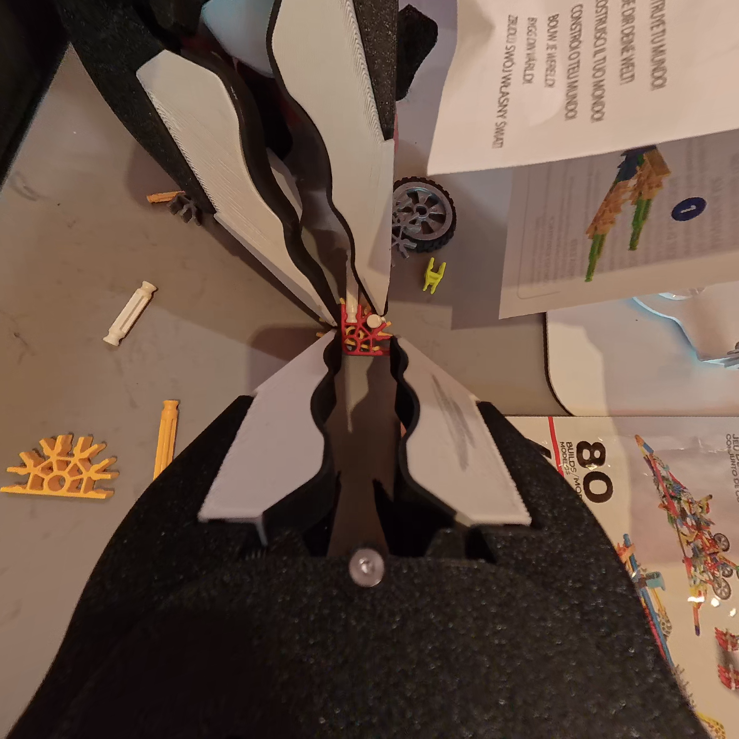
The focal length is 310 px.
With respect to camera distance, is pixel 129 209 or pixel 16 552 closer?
pixel 16 552

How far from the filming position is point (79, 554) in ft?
0.417

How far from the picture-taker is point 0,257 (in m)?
0.144

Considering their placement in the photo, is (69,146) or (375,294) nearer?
(375,294)

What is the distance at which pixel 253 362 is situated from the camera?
6.07 inches

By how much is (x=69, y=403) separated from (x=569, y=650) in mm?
188

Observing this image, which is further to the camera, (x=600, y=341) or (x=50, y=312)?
(x=600, y=341)

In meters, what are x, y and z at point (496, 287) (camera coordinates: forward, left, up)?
(0.186, -0.076, 0.049)

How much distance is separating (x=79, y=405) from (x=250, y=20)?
16.1 centimetres

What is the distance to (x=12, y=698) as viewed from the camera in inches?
4.54

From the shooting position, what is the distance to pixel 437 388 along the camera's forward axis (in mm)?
99

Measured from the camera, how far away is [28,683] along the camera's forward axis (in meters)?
0.117

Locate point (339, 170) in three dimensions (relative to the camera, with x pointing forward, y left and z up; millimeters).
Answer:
(102, 10, 66)

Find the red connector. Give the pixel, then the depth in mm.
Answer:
[357,320], 145 mm

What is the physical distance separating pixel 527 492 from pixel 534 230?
0.350 feet

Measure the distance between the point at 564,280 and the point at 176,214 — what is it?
18.5 cm

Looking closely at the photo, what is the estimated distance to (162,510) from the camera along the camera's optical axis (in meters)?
0.064

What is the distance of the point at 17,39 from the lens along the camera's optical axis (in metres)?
0.151
